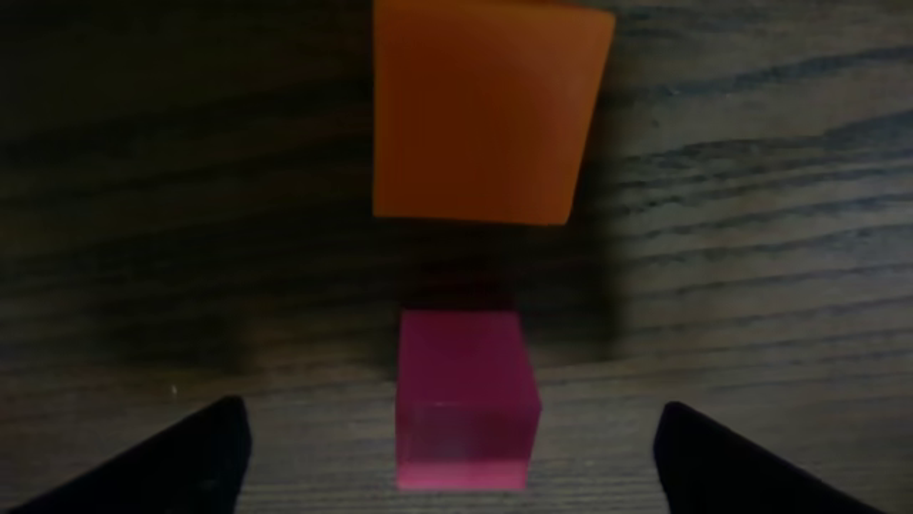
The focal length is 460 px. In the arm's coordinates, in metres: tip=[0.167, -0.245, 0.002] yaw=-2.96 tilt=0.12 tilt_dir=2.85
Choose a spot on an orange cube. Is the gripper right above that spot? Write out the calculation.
Orange cube: pixel (490, 110)
Going straight down, the gripper lands at: (447, 429)
Error right in the image ≈ 0.006 m
Error up in the image ≈ 0.067 m
Image right, in the arm's axes = (cos(yaw), sin(yaw)) = (cos(-2.96), sin(-2.96)) = (-0.984, -0.181)
Image up, in the arm's axes = (-sin(yaw), cos(yaw)) = (0.181, -0.984)
Move = error right × image right + error up × image up = 0.006 × (-0.984, -0.181) + 0.067 × (0.181, -0.984) = (0.006, -0.067) m
New position = tip + move = (0.167, -0.245) + (0.006, -0.067) = (0.173, -0.312) m
Distance to move = √(0.006² + (-0.067)²) = 0.067 m
Lined up (within 0.02 m)? 0.067 ≥ 0.02, so no
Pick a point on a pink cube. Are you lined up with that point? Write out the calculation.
Pink cube: pixel (467, 400)
Going straight down, the gripper lands at: (447, 429)
Error right in the image ≈ 0.004 m
Error up in the image ≈ 0.017 m
Image right, in the arm's axes = (cos(yaw), sin(yaw)) = (cos(-2.96), sin(-2.96)) = (-0.984, -0.181)
Image up, in the arm's axes = (-sin(yaw), cos(yaw)) = (0.181, -0.984)
Move = error right × image right + error up × image up = 0.004 × (-0.984, -0.181) + 0.017 × (0.181, -0.984) = (-0.001, -0.017) m
New position = tip + move = (0.167, -0.245) + (-0.001, -0.017) = (0.166, -0.262) m
Distance to move = √((-0.001)² + (-0.017)²) = 0.017 m
Lined up (within 0.02 m)? 0.017 < 0.02, so yes
